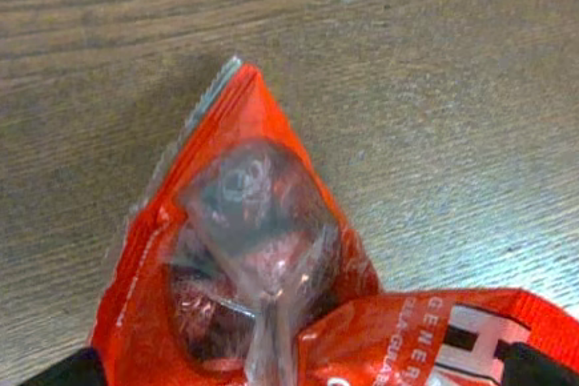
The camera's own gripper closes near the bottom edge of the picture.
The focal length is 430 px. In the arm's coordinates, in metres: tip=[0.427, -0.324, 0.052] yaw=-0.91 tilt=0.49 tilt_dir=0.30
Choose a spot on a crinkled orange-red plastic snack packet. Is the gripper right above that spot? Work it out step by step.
Crinkled orange-red plastic snack packet: pixel (240, 282)
Where the gripper would land: (298, 362)
Gap right in the picture ≈ -0.013 m
Gap up in the picture ≈ 0.018 m
Picture right, in the arm's axes = (cos(yaw), sin(yaw)) = (cos(-0.91), sin(-0.91)) = (0.614, -0.790)
Picture up, in the arm's axes = (-sin(yaw), cos(yaw)) = (0.790, 0.614)
Move = gap right × picture right + gap up × picture up = -0.013 × (0.614, -0.790) + 0.018 × (0.790, 0.614) = (0.006, 0.021) m
New position = tip + move = (0.427, -0.324) + (0.006, 0.021) = (0.433, -0.303) m
Distance to move = √(0.006² + 0.021²) = 0.022 m
Lined up (within 0.02 m)? 0.022 ≥ 0.02, so no
